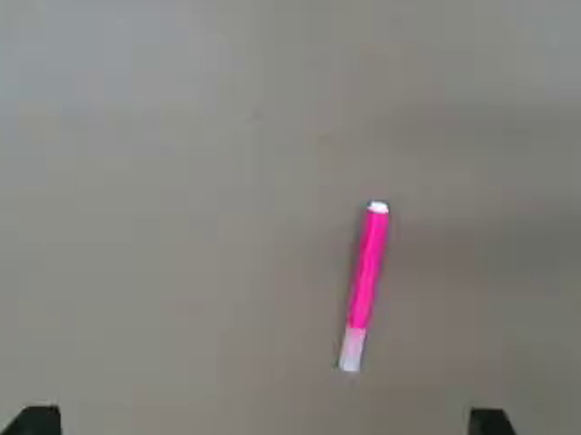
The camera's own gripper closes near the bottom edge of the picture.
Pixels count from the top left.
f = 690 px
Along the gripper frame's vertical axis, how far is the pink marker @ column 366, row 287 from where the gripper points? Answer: 65 mm down
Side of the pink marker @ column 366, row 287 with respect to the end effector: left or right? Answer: right
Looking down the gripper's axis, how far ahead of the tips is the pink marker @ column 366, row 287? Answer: about 361 mm
